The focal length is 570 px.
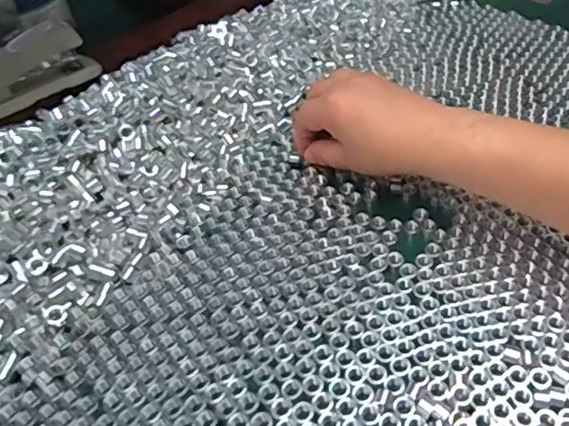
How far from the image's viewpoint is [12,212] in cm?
41.6

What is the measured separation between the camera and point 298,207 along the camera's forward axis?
43.2 centimetres

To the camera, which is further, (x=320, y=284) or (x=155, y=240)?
(x=155, y=240)

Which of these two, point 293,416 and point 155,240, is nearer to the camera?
point 293,416

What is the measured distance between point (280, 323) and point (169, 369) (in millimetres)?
70

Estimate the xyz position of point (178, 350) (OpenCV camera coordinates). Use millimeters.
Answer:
(-62, 82, 367)

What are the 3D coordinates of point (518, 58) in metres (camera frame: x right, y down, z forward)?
(0.231, -0.153, 0.528)

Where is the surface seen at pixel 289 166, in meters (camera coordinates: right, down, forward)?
(0.006, -0.039, 0.467)

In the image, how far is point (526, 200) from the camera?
335 mm

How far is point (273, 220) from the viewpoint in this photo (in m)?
0.427

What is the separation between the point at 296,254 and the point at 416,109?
13.0 cm

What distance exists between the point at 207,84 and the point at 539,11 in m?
0.371

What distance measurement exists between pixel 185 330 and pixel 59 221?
126 millimetres

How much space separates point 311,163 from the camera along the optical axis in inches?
17.98

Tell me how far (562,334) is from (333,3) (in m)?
0.423

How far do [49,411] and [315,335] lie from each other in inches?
6.07

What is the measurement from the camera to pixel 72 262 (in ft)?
1.340

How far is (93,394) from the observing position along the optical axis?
0.356 meters

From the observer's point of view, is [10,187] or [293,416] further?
[10,187]

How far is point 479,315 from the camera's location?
0.345 m

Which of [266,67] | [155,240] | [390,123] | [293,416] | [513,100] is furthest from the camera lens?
[266,67]

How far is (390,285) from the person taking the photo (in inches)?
14.68

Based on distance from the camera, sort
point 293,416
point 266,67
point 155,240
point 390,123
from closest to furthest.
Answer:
1. point 293,416
2. point 390,123
3. point 155,240
4. point 266,67
